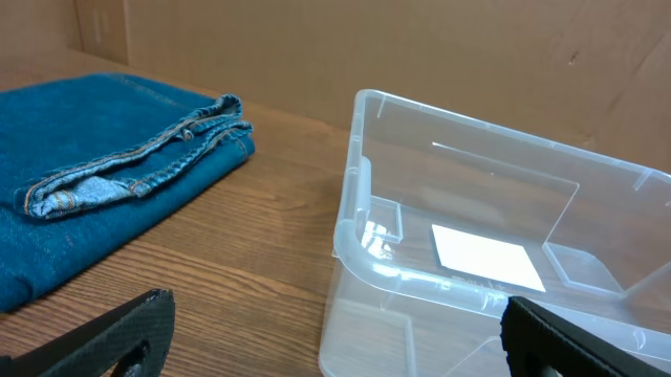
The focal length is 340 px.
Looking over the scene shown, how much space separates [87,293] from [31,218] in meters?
0.067

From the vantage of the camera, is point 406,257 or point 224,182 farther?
point 224,182

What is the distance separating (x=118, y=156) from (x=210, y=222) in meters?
0.100

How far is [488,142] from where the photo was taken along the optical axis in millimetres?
387

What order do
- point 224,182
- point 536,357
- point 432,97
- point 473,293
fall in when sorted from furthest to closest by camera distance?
point 432,97
point 224,182
point 473,293
point 536,357

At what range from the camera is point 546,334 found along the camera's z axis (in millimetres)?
75

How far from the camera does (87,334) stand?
66 millimetres

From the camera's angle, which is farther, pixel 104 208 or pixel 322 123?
pixel 322 123

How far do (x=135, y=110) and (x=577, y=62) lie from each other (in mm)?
644

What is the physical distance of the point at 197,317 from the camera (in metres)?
0.254

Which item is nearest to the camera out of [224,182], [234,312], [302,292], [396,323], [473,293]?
[473,293]

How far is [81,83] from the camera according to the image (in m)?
0.439

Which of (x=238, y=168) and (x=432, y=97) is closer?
(x=238, y=168)

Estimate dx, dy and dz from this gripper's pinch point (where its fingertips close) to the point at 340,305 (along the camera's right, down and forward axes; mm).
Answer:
(3, 29, 89)

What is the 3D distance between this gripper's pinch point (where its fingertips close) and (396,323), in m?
0.104

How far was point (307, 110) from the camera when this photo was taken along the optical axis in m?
0.622

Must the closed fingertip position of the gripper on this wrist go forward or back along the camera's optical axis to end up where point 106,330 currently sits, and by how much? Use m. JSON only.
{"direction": "back", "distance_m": 0.026}

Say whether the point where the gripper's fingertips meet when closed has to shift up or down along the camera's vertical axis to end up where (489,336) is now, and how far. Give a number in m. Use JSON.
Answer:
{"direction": "down", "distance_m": 0.044}

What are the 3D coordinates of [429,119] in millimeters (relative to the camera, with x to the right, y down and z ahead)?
(103, -78, 380)

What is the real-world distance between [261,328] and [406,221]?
221mm

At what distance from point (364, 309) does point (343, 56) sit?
0.478m

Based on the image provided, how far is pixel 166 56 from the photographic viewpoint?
609 mm

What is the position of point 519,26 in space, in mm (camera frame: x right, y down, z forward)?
(279, -249, 515)

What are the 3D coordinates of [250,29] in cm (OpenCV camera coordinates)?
(-14.5, -26.6, 56.3)

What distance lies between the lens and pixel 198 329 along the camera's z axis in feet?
0.813

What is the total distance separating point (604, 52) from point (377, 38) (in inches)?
13.82

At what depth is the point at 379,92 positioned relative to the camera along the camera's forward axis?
0.371 metres
